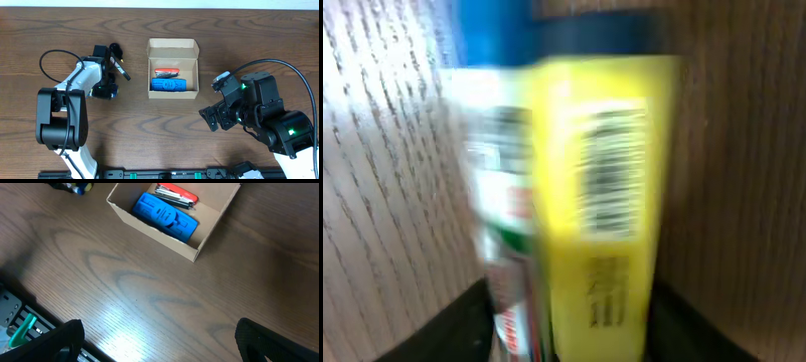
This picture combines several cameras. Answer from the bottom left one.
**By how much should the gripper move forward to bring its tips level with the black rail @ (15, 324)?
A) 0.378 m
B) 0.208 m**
B

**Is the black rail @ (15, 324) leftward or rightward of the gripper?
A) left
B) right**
A

